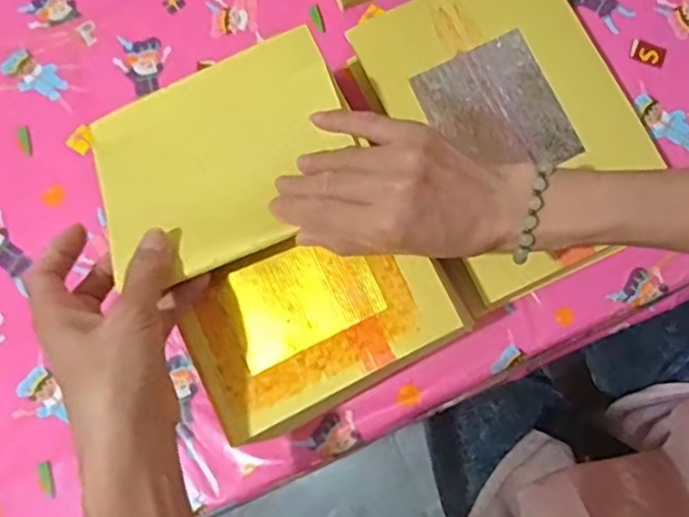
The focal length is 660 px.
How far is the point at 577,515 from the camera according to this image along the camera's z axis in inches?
12.53

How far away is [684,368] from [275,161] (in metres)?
0.42

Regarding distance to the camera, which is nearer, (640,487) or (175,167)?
(640,487)

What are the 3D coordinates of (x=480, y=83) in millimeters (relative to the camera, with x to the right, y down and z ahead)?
(101, -129, 474)

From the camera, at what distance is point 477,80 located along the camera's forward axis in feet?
1.56

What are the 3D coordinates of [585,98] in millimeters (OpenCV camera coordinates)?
(175, -116, 453)

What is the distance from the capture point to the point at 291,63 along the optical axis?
1.446 feet

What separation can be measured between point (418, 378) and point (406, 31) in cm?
25.8

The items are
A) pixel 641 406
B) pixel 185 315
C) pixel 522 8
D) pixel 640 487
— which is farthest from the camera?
pixel 641 406

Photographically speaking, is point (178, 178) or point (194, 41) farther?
point (194, 41)

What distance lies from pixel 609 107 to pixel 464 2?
0.14m

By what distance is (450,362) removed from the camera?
0.48 m

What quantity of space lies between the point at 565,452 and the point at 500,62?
0.32 metres

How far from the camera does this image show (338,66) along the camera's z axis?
0.54m

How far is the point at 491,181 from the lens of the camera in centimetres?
36.8

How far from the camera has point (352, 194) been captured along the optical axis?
35.6 centimetres

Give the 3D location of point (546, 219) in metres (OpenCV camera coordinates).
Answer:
(0.116, -0.022, 0.362)

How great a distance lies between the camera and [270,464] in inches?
19.36

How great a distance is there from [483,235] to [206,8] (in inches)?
13.35

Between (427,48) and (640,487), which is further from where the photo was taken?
(427,48)

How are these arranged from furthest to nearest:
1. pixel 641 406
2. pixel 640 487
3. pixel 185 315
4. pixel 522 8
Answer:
1. pixel 641 406
2. pixel 522 8
3. pixel 185 315
4. pixel 640 487

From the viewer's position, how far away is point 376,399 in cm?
48.5

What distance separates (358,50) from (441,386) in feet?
0.84
